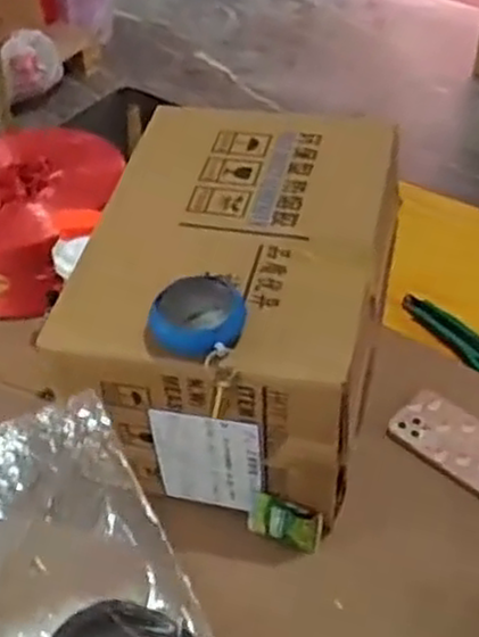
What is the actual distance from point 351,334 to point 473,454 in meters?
0.261

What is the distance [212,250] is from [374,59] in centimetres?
189.2

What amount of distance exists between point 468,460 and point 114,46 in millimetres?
2078

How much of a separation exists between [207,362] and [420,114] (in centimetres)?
194.4

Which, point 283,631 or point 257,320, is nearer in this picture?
point 257,320

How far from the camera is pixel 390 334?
3.019 ft

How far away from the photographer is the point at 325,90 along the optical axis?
2.322 m

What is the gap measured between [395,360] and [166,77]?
1755 mm

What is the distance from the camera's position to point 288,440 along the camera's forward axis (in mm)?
766

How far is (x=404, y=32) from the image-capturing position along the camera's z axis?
244.8 centimetres

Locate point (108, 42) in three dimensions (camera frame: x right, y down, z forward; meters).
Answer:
(-0.411, -0.863, 2.637)

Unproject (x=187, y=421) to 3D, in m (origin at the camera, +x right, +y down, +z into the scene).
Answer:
(-0.048, 0.095, 0.770)

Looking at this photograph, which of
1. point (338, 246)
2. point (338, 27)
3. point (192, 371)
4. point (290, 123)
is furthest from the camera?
point (338, 27)

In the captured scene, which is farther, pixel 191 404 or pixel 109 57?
pixel 109 57

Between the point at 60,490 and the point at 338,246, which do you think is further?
the point at 338,246

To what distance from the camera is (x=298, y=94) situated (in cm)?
232.3

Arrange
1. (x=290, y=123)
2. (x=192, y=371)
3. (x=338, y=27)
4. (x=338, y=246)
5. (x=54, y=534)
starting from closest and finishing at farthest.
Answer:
1. (x=54, y=534)
2. (x=192, y=371)
3. (x=338, y=246)
4. (x=290, y=123)
5. (x=338, y=27)

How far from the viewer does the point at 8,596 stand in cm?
59.4

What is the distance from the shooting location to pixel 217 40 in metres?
2.491

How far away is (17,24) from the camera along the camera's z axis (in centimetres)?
236.9

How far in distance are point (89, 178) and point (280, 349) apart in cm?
48.5

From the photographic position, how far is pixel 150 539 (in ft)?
2.049

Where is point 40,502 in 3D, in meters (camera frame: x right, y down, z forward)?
(-0.151, 0.140, 0.626)
